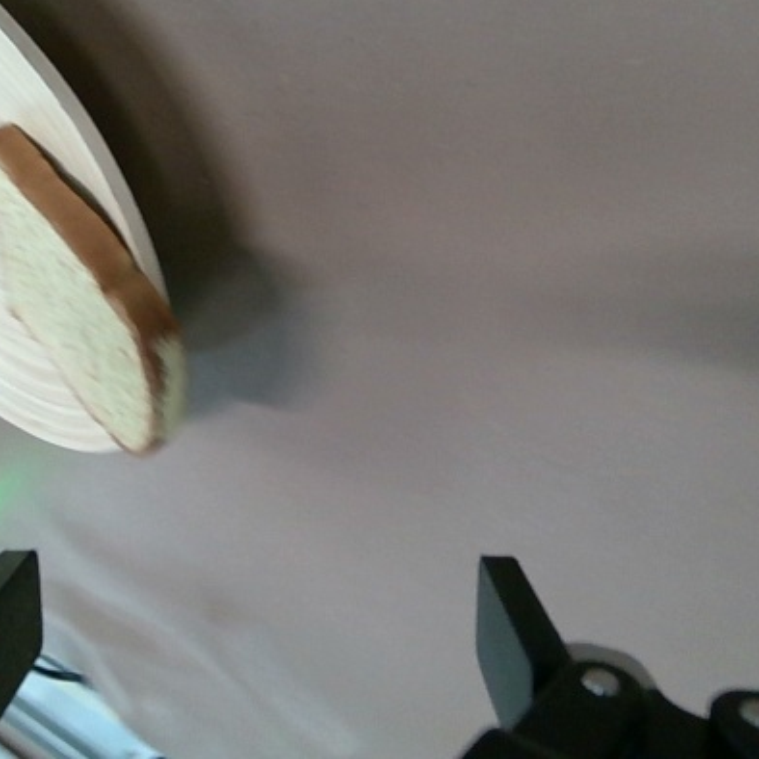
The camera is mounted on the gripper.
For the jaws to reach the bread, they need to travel 8.4 cm left, 4.5 cm up and 15.0 cm forward.
